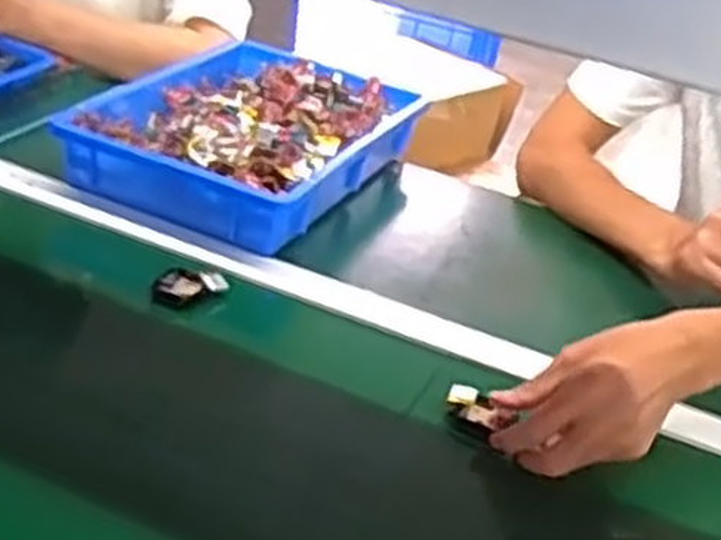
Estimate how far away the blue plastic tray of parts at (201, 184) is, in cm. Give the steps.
Opposite edges: (51, 134), (425, 101)
Physical size ~ 37.4 cm
Apparent size = sqrt((425 - 51)**2 + (134 - 101)**2) = 375 px
Focal length ~ 1070 px
Depth = focal length * physical size / apparent size = 1070 * 37.4 / 375 = 106.7 cm
